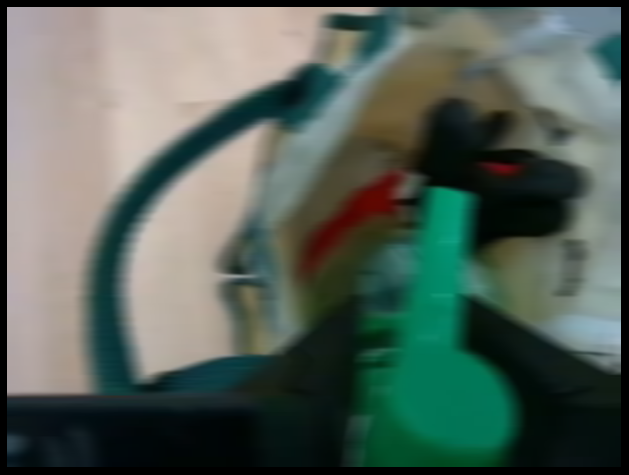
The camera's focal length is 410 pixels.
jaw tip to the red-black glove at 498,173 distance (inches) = 4
